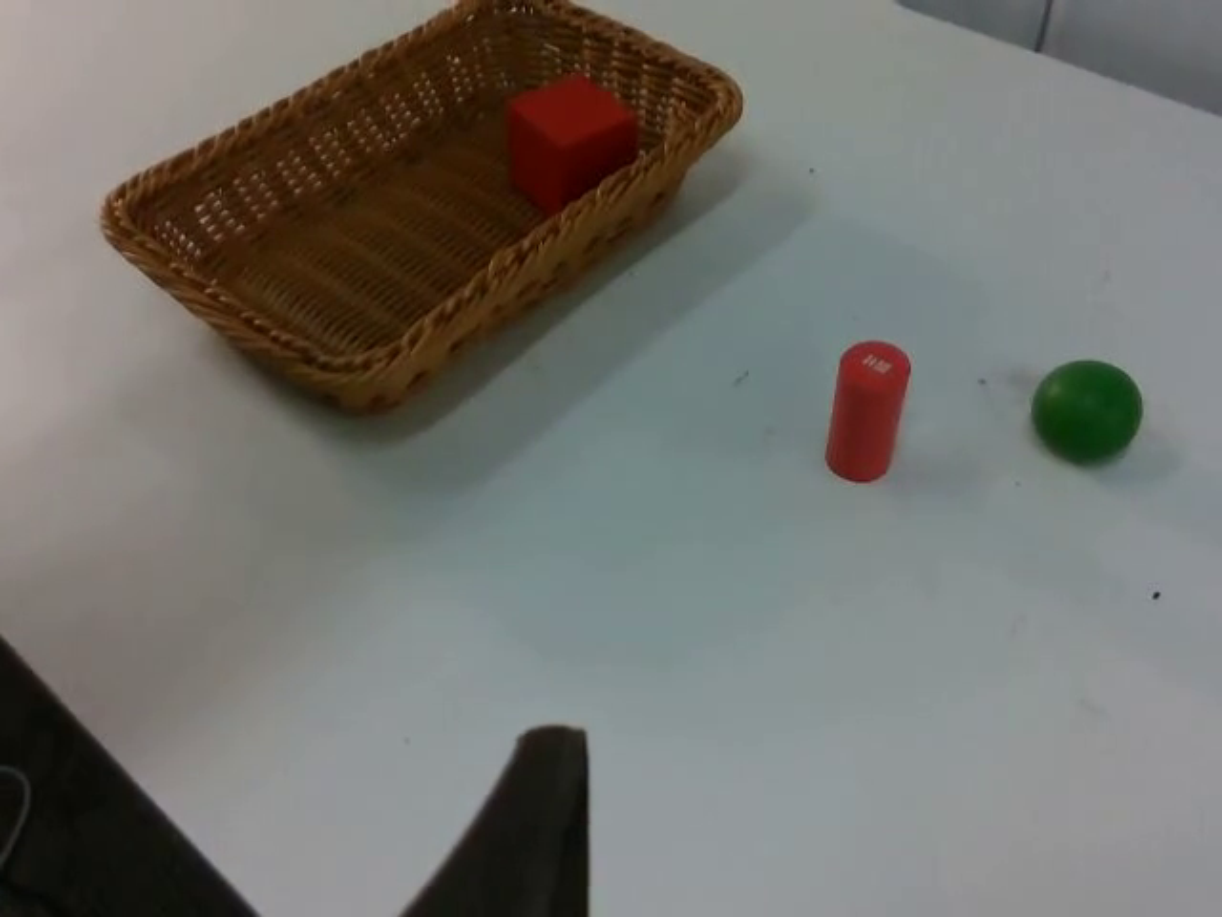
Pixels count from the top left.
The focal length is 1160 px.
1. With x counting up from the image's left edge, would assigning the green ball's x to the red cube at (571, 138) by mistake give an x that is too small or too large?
Too large
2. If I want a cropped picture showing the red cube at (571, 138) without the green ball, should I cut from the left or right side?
Right
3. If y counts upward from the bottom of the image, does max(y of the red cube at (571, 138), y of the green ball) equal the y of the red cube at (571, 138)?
Yes
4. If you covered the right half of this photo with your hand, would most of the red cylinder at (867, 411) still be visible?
No
